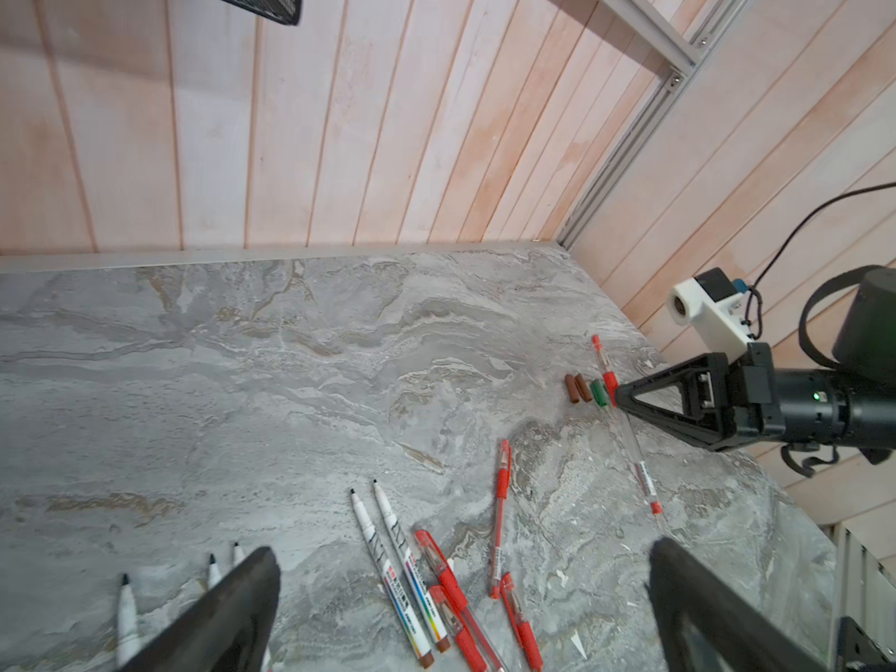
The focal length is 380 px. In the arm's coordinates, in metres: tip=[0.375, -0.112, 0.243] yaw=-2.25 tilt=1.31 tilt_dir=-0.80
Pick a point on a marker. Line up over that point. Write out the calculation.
Marker: at (390, 579)
Where the gripper would land: below the picture
Offset right in the picture ≈ 0.035 m
Offset up in the picture ≈ 0.057 m
Picture right, in the arm's axes = (cos(yaw), sin(yaw)) = (cos(-2.25), sin(-2.25)) = (-0.628, -0.778)
Picture up, in the arm's axes = (-sin(yaw), cos(yaw)) = (0.778, -0.628)
Move = offset right × picture right + offset up × picture up = 0.035 × (-0.628, -0.778) + 0.057 × (0.778, -0.628) = (0.022, -0.063) m
New position = tip + move = (0.375, -0.112) + (0.022, -0.063) = (0.397, -0.175) m
Distance to move = √(0.022² + (-0.063)²) = 0.067 m
Lined up before moving (within 0.02 m)? 0.067 ≥ 0.02, so no
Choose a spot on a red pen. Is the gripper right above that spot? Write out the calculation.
Red pen: at (505, 446)
Where the gripper would land: below the picture
Offset right in the picture ≈ 0.146 m
Offset up in the picture ≈ 0.194 m
Picture right, in the arm's axes = (cos(yaw), sin(yaw)) = (cos(-2.25), sin(-2.25)) = (-0.628, -0.778)
Picture up, in the arm's axes = (-sin(yaw), cos(yaw)) = (0.778, -0.628)
Move = offset right × picture right + offset up × picture up = 0.146 × (-0.628, -0.778) + 0.194 × (0.778, -0.628) = (0.059, -0.235) m
New position = tip + move = (0.375, -0.112) + (0.059, -0.235) = (0.434, -0.347) m
Distance to move = √(0.059² + (-0.235)²) = 0.242 m
Lined up (within 0.02 m)? 0.242 ≥ 0.02, so no
